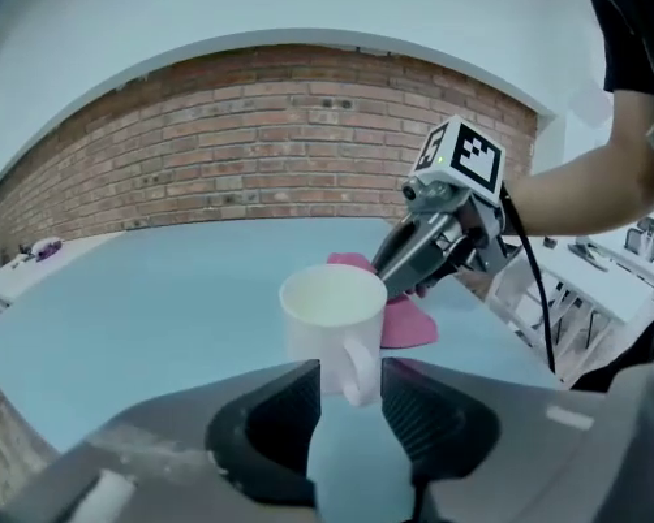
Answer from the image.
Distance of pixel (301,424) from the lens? ~0.075 metres
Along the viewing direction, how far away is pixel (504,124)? ~0.597 metres
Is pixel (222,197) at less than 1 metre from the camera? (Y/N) Y
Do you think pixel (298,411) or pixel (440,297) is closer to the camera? pixel (298,411)
